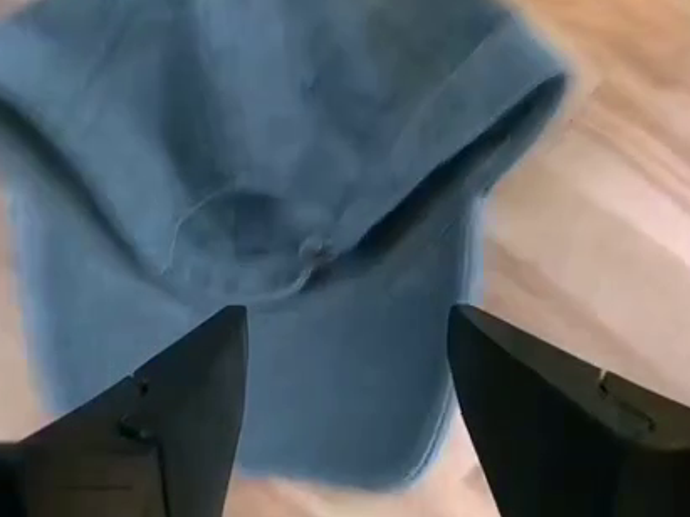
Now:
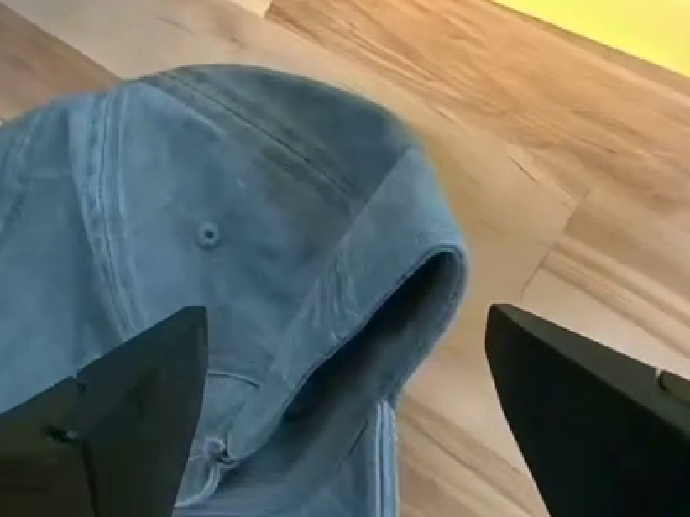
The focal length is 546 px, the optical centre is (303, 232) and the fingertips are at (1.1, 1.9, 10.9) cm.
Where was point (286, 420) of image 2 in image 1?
[371, 232]
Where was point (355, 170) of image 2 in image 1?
[447, 35]
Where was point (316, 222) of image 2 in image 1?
[404, 77]
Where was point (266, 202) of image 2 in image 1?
[362, 55]
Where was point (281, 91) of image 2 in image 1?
out of view
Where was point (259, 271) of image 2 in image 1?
[350, 112]
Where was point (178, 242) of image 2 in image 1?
[284, 81]
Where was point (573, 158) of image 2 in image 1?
[601, 42]
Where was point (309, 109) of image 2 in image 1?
out of view
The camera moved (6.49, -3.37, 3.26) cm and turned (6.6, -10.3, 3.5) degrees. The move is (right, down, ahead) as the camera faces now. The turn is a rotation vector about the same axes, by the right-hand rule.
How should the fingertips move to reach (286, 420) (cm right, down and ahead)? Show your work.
In image 1: (371, 232)
Lens distortion: small
Without the rotation = (371, 232) rotated by (-6.6, 10.3, -3.5) degrees = (477, 289)
Disparity in x = 477 - 286 = 191 px
Pixels from centre = 477 - 303 = 174 px
Depth = (focal length · move right - pixels from centre · move ahead) / disparity = (546 · 6.49 - 174 · 3.26) / 191 = (3543.54 - 567.24) / 191 = 2976.3 / 191 = 15.6 cm
Right of the camera = (x - centre x) · depth / focal length = (286 - 303) · 15.6 / 546 = -0.5 cm
Down from the camera = (y - centre y) · depth / focal length = (420 - 232) · 15.6 / 546 = 5.4 cm
Offset = (right, down, depth) - fingertips = (-0.5, 5.4, 15.6) - (1.1, 1.9, 10.9) = (-1.6, 3.5, 4.7) cm
Would closing now pinch that exact spot? no
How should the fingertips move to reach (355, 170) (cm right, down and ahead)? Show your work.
In image 1: (447, 35)
Lens distortion: small
Without the rotation = (447, 35) rotated by (-6.6, 10.3, -3.5) degrees = (540, 82)
Disparity in x = 540 - 355 = 185 px
Pixels from centre = 540 - 303 = 237 px
Depth = (focal length · move right - pixels from centre · move ahead) / disparity = (546 · 6.49 - 237 · 3.26) / 185 = (3543.54 - 772.62) / 185 = 2770.92 / 185 = 15.0 cm
Right of the camera = (x - centre x) · depth / focal length = (355 - 303) · 15.0 / 546 = 1.4 cm
Down from the camera = (y - centre y) · depth / focal length = (170 - 232) · 15.0 / 546 = -1.7 cm
Offset = (right, down, depth) - fingertips = (1.4, -1.7, 15.0) - (1.1, 1.9, 10.9) = (0.3, -3.6, 4.1) cm
Would closing now pinch that exact spot? no
